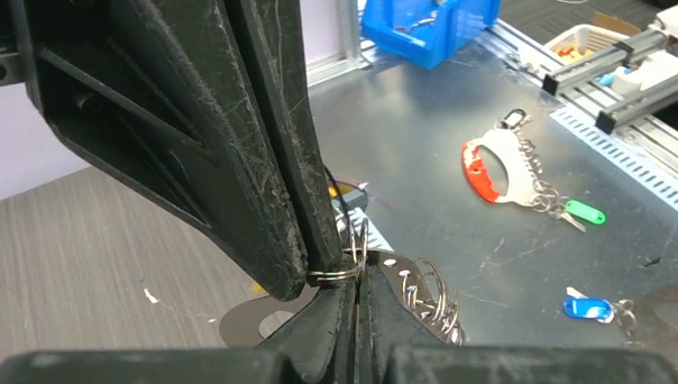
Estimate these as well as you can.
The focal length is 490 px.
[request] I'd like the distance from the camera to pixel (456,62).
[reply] 33.4 inches
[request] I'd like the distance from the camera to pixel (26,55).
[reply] 4.6 inches
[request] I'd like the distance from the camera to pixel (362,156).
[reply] 28.0 inches
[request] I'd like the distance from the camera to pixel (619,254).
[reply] 21.7 inches
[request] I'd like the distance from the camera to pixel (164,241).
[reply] 25.3 inches
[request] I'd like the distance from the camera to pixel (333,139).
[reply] 29.2 inches
